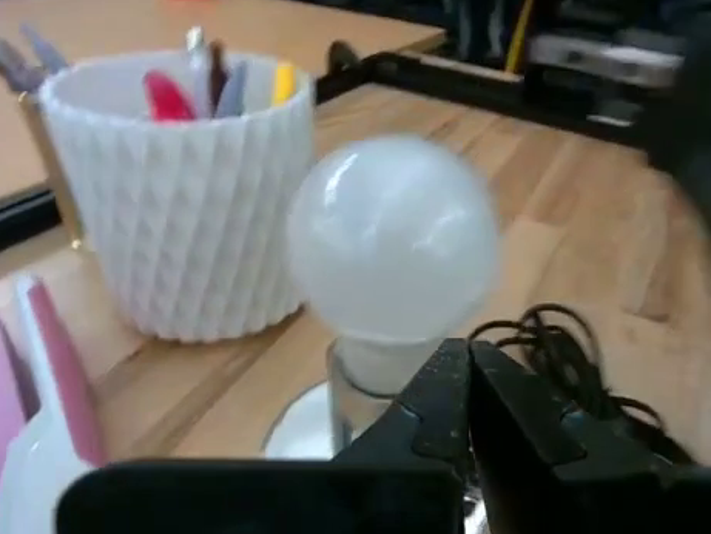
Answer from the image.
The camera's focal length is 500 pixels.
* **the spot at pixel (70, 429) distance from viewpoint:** 193 millimetres
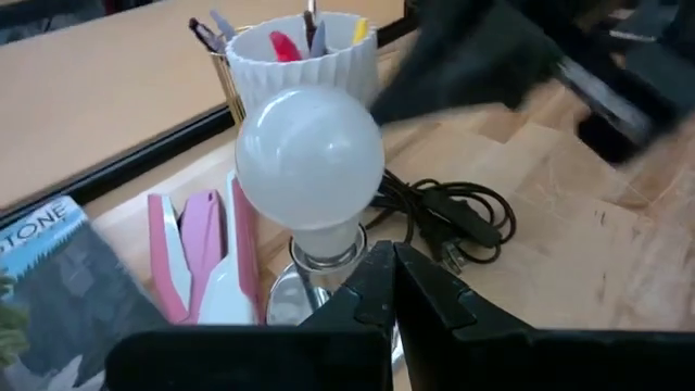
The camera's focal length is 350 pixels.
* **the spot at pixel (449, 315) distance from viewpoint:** 63 millimetres
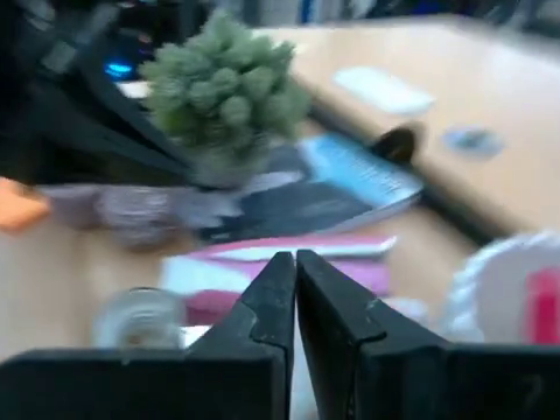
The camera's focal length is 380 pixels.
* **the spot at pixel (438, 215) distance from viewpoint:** 365 millimetres
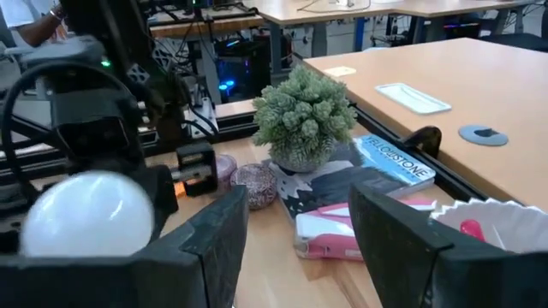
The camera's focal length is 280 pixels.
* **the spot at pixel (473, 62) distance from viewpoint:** 865 millimetres
